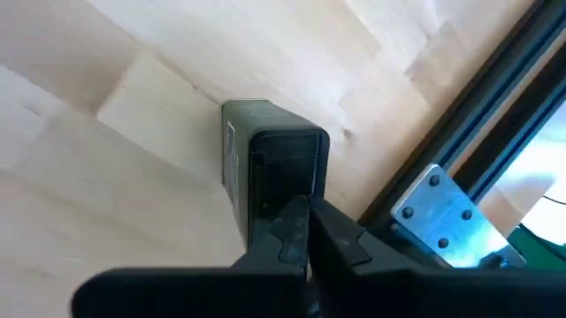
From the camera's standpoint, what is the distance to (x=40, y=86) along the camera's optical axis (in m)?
0.142

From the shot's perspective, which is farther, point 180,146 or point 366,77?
point 366,77

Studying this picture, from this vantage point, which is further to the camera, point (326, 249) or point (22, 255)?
point (22, 255)

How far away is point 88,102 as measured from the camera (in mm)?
150

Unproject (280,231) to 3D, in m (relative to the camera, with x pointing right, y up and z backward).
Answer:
(0.000, -0.018, -0.072)

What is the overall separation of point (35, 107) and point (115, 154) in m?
0.042

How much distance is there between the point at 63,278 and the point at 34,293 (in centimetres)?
1.7

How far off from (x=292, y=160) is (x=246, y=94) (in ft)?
0.268

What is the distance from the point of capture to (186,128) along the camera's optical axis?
0.549 feet

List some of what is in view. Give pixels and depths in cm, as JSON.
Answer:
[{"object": "metal bracket", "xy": [439, 216], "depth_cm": 19.6}]

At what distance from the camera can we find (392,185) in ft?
0.699

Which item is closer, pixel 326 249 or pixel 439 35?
pixel 326 249

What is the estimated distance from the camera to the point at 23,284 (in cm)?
16.7

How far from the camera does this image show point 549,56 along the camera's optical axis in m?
0.205

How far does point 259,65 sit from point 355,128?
7.9 cm

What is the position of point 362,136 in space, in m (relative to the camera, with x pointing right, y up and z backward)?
(0.056, 0.016, -0.203)

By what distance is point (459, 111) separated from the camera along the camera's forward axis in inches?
7.76

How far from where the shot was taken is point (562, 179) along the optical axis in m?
0.257
